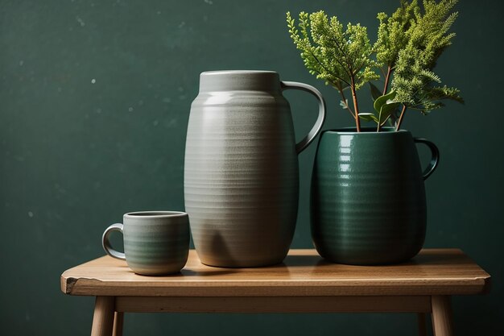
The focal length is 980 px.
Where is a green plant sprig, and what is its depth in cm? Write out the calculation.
Position in the image: (335, 54)
Edges: (301, 12), (360, 129)
Apparent size = sqrt((360 - 301)**2 + (129 - 12)**2) = 131 px
Actual size ~ 18.1 cm
Depth = focal length * actual size / apparent size = 980 * 18.1 / 131 = 135.4 cm
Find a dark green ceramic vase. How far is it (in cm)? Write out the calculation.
Position in the image: (369, 196)
Edges: (363, 263), (374, 131)
Apparent size = sqrt((374 - 363)**2 + (263 - 131)**2) = 132 px
Actual size ~ 18.1 cm
Depth = focal length * actual size / apparent size = 980 * 18.1 / 132 = 134.4 cm
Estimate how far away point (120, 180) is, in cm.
171.7
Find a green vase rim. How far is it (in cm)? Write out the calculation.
Position in the image: (364, 130)
Edges: (321, 132), (409, 131)
Apparent size = sqrt((409 - 321)**2 + (132 - 131)**2) = 88 px
Actual size ~ 12.7 cm
Depth = focal length * actual size / apparent size = 980 * 12.7 / 88 = 141.4 cm
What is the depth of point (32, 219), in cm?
173.4
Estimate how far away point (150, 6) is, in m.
1.702
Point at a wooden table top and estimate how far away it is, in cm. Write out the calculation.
Position in the image: (287, 278)
Edges: (61, 281), (486, 275)
Apparent size = sqrt((486 - 61)**2 + (281 - 275)**2) = 425 px
Actual size ~ 54.5 cm
Depth = focal length * actual size / apparent size = 980 * 54.5 / 425 = 125.7 cm
